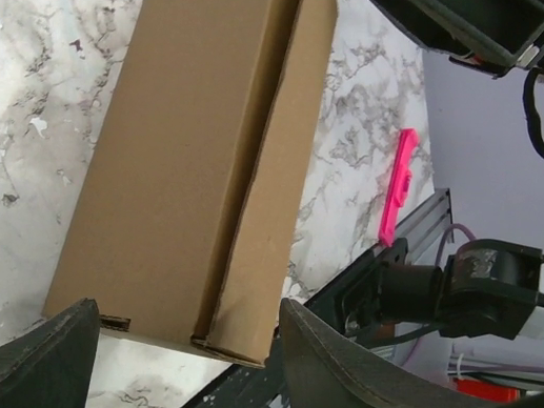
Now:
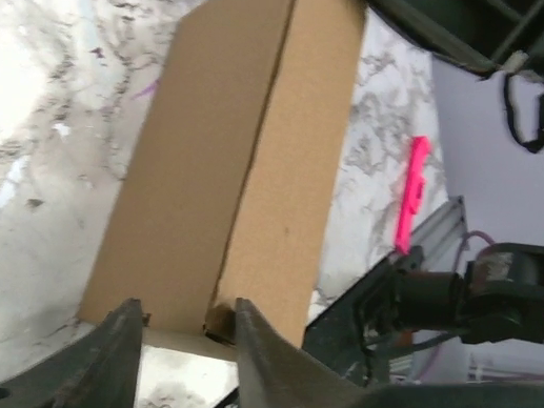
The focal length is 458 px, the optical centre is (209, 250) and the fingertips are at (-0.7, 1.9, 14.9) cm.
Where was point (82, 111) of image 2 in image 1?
[60, 105]
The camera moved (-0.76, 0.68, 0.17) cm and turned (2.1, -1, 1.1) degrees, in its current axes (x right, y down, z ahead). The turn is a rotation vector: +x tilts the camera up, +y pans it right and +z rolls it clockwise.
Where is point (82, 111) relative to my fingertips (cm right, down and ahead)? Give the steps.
In image 1: (60, 105)
Lens distortion: small
Corrected for the turn = (60, 105) rotated by (-2.1, 1, -1.1) degrees = (68, 127)
Parallax in y = 127 − 111 = 16 px
Pixels from centre = 127 − 250 = -123 px
Depth = (focal length × move down − pixels from centre × move ahead) ÷ parallax = (458 × 0.68 − (-123) × 0.17) ÷ 16 = (311.44 − (-20.91)) ÷ 16 = 332.35 ÷ 16 = 20.8 cm
Right of the camera = (x − centre x) × depth ÷ focal length = (82 − 209) × 20.8 ÷ 458 = -5.8 cm
Down from the camera = (y − centre y) × depth ÷ focal length = (111 − 250) × 20.8 ÷ 458 = -6.3 cm
From the fingertips = (right, down, depth) − fingertips = (-5.8, -6.3, 20.8) − (-0.7, 1.9, 14.9) = (-5.1, -8.2, 5.9) cm
Would closing now pinch that exact spot? no
